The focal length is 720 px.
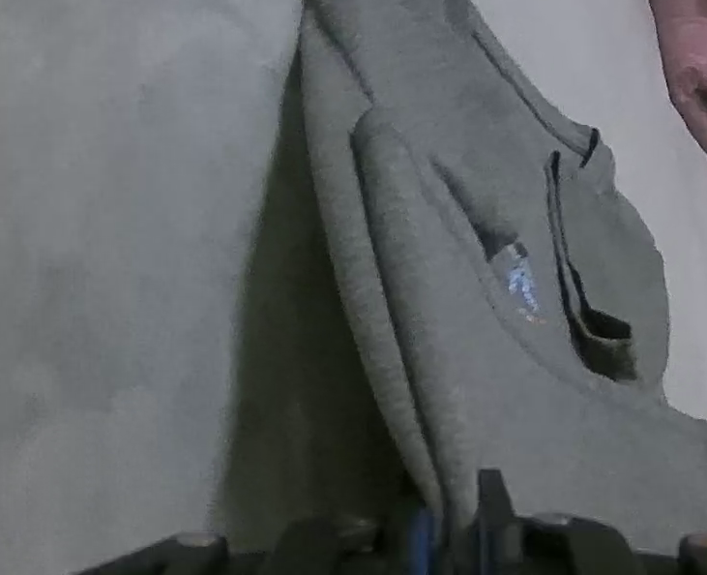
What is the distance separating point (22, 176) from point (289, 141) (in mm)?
110

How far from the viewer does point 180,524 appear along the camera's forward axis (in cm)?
17.3

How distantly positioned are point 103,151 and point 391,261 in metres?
0.087

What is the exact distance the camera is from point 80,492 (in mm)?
156

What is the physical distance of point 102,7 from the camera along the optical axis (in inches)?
8.22

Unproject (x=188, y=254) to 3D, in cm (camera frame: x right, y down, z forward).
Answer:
(-4.8, -1.0, 20.7)

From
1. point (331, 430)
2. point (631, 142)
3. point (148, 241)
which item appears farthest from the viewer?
point (631, 142)

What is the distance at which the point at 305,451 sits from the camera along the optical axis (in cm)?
21.4

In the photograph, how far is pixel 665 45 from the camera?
3.062 ft

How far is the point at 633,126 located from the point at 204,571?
0.670 m

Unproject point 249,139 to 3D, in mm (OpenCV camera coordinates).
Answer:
(-36, -50, 242)

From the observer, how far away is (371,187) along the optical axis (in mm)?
197

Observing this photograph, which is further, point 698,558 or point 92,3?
point 92,3

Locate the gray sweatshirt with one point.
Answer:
(456, 176)

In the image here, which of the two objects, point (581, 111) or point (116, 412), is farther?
point (581, 111)

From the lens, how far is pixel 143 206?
200mm

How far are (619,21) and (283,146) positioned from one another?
27.80 inches

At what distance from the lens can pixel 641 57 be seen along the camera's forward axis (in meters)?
0.824
